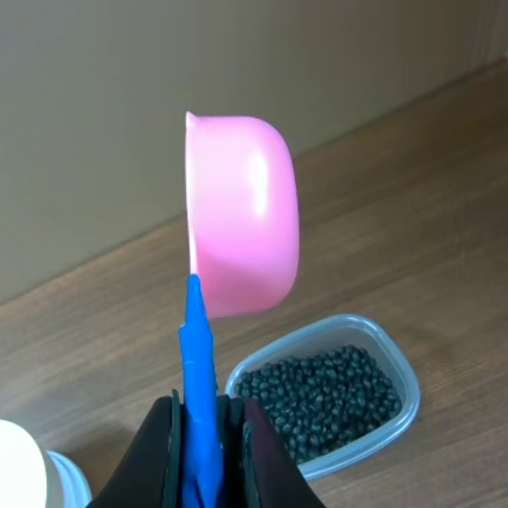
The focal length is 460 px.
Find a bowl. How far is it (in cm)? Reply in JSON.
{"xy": [343, 330], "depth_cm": 43.3}
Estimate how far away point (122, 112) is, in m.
0.542
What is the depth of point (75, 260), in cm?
68.0
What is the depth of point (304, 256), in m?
0.575
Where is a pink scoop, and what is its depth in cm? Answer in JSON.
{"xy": [239, 170], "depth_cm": 13.4}
